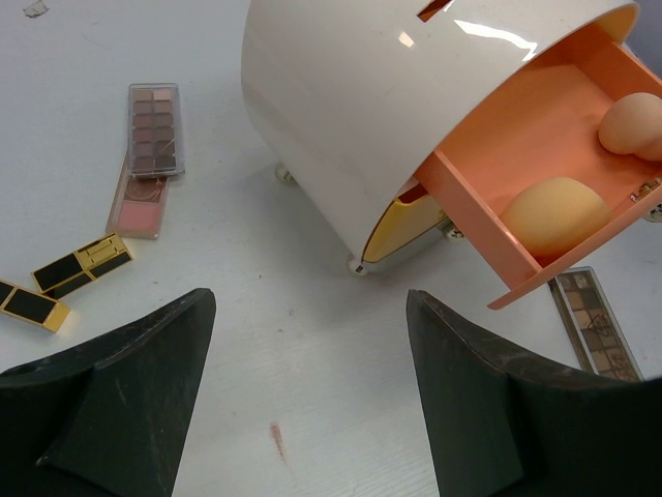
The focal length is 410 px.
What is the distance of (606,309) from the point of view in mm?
421

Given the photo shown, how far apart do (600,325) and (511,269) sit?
0.948 feet

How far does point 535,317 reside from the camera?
41.2cm

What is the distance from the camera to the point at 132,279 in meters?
0.366

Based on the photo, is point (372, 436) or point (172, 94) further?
point (172, 94)

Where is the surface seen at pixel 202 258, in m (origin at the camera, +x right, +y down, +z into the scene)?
(-0.115, 0.006, 0.384)

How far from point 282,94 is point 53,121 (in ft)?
0.980

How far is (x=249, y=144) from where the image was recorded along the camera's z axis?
1.465 ft

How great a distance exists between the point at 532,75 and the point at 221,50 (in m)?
0.367

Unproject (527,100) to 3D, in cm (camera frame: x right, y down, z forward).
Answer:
(14.2, -10.6, 28.1)

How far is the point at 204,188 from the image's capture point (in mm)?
415

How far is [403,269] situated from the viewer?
411 millimetres

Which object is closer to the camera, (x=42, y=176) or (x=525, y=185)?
(x=525, y=185)

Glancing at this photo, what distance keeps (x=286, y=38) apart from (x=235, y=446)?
0.301m

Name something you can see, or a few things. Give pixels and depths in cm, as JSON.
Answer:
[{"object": "orange drawer", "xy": [538, 115], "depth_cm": 27.7}]

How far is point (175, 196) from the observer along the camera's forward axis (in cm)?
40.7

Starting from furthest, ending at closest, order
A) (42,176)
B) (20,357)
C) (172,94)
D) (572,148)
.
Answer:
1. (172,94)
2. (42,176)
3. (20,357)
4. (572,148)

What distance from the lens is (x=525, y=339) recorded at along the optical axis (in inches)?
15.75
